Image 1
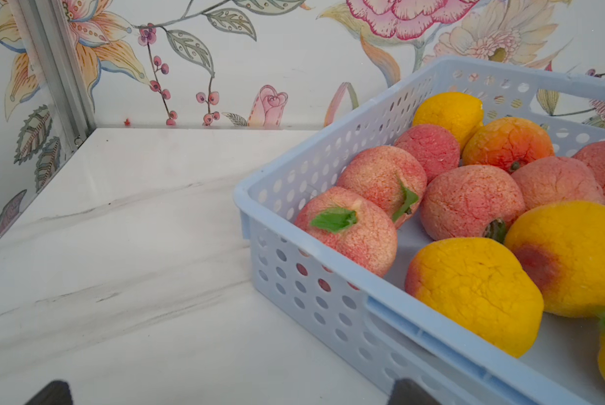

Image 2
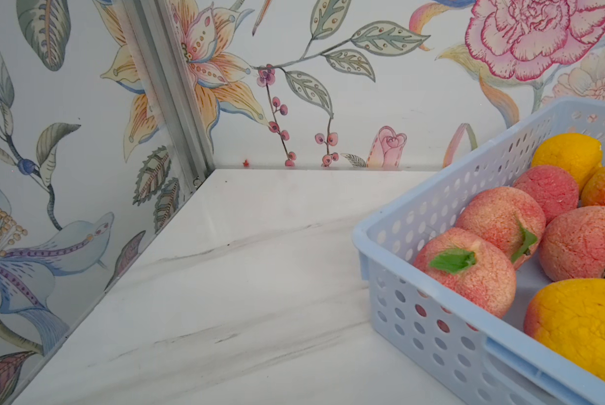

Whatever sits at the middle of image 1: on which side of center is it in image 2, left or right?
Right.
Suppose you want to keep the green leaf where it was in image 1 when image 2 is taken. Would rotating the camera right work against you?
No.
